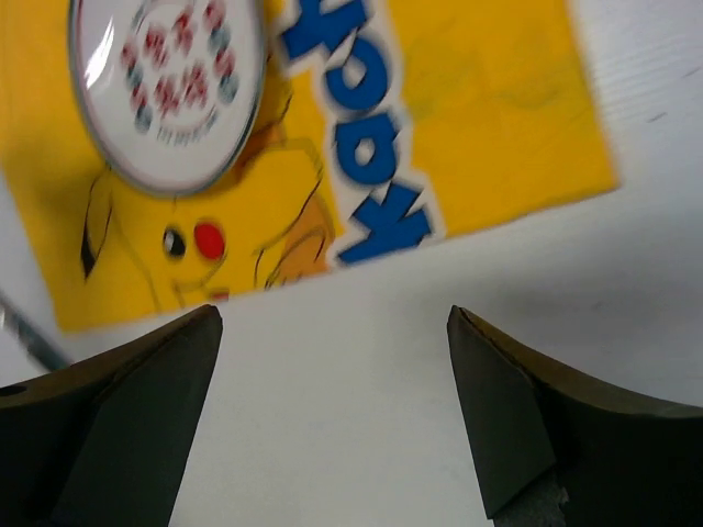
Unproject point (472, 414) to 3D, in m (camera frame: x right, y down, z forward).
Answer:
(0.035, 0.042, 0.125)

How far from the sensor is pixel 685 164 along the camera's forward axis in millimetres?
202

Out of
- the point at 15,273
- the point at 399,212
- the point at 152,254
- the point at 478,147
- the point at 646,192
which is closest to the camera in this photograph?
the point at 646,192

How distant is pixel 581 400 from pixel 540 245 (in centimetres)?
18.3

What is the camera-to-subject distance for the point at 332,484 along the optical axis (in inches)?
14.10

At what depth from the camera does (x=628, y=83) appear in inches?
8.08

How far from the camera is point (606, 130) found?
21.3 cm

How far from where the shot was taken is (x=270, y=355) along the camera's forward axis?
0.354m

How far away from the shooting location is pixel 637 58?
20.2 centimetres

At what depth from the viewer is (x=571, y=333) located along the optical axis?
243 mm

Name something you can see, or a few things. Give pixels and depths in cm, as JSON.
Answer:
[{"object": "white desk", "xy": [363, 385], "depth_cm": 31.9}]

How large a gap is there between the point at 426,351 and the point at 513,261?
0.083 meters

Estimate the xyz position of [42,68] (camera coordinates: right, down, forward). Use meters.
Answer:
(-0.291, -0.190, 0.401)

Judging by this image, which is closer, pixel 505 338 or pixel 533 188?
pixel 505 338

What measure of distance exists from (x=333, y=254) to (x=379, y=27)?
144 millimetres

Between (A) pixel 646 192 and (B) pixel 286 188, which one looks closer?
(A) pixel 646 192

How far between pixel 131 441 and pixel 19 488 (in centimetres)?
2.8

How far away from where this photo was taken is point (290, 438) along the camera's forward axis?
36.8cm
